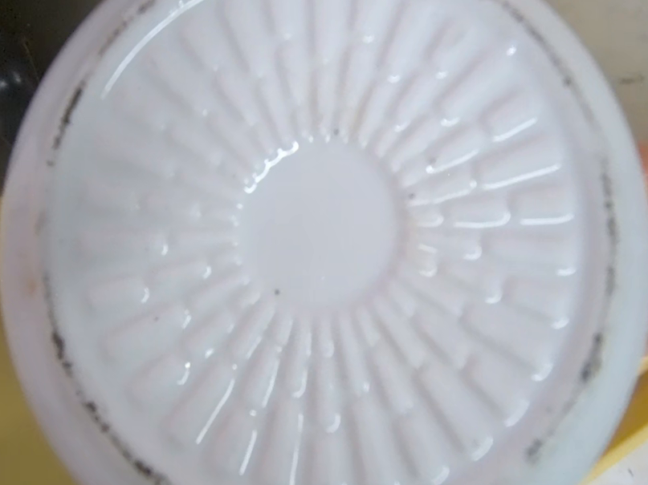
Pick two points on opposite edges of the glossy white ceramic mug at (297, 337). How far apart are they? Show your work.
Physical size ≈ 8.4 cm
Edges: (68, 469), (634, 146)
Size in pixels = √((634 - 68)² + (469 - 146)²) = 652 px
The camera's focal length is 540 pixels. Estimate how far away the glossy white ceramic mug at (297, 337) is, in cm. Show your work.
Distance = focal length · physical size / size in pixels = 540 · 8.4 / 652 = 7.0 cm
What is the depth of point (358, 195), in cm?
7.4
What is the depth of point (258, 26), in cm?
7.5
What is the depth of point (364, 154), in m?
0.075
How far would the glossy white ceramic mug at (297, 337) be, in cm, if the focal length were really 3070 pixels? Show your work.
Distance = focal length · physical size / size in pixels = 3070 · 8.4 / 652 = 39.6 cm
